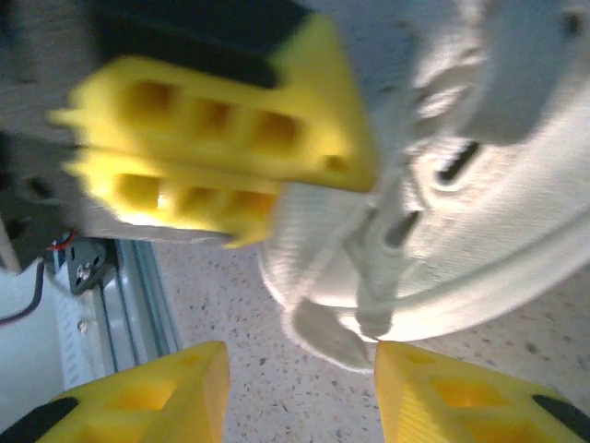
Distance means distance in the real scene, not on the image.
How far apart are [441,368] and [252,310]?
163mm

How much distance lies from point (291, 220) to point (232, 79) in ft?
0.107

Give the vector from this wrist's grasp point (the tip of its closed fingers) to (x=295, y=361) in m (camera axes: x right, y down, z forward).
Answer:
(-0.002, 0.040, 0.106)

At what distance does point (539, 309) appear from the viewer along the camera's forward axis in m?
0.139

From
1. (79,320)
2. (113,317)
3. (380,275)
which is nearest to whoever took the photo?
(380,275)

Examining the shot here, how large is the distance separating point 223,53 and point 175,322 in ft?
0.793

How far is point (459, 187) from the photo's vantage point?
111mm

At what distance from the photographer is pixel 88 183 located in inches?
2.94

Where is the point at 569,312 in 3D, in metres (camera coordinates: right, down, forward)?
(0.102, 0.033, 0.134)

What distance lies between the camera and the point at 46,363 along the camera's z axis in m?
0.372

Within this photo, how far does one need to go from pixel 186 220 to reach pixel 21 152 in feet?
0.117

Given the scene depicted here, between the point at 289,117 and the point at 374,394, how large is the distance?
0.477ft

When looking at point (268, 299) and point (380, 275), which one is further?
point (268, 299)

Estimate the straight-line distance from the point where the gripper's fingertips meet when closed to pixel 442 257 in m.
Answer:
0.059

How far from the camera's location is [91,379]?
314 millimetres

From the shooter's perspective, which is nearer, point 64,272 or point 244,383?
point 244,383

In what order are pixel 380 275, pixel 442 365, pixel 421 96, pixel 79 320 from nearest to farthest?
pixel 442 365
pixel 421 96
pixel 380 275
pixel 79 320

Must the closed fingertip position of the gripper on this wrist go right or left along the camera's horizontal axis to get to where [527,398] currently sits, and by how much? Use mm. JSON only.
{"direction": "right", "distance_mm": 39}

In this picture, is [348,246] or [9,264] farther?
[348,246]

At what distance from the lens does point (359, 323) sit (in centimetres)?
13.7

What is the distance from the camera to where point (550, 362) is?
13.5 cm

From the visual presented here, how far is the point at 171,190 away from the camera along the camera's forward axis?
78 mm

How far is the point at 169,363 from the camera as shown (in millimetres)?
77

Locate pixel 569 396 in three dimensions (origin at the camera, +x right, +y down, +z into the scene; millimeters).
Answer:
(99, 62, 130)

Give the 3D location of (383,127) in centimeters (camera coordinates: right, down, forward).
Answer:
(2.9, -3.2, 11.9)

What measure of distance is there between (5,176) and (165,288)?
0.211 m

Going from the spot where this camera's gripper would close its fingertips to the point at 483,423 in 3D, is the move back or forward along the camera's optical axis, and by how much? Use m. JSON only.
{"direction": "back", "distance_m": 0.035}
